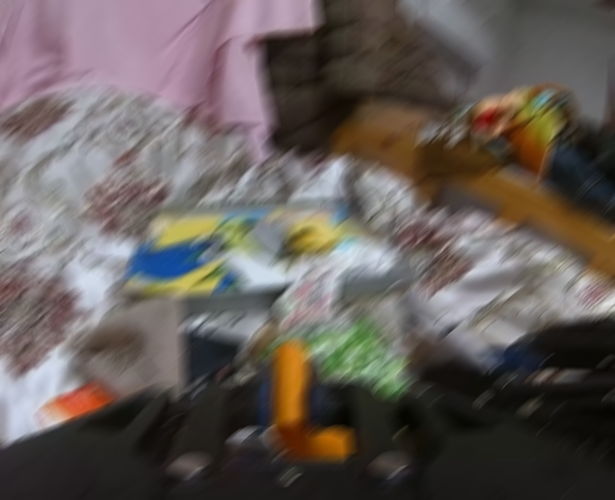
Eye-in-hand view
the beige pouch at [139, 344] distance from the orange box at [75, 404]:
7 centimeters
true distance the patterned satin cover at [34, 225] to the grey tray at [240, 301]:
34 centimeters
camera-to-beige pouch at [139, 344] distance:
19 centimeters
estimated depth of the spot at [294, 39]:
75 centimeters
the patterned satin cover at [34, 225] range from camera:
38 centimeters
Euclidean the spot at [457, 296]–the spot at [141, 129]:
61 centimeters
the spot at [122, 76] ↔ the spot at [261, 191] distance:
58 centimeters
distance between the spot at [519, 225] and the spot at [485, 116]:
21 centimeters
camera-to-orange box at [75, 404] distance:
18 centimeters
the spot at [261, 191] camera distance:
65 centimeters
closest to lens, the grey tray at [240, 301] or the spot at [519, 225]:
the grey tray at [240, 301]
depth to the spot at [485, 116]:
55 centimeters
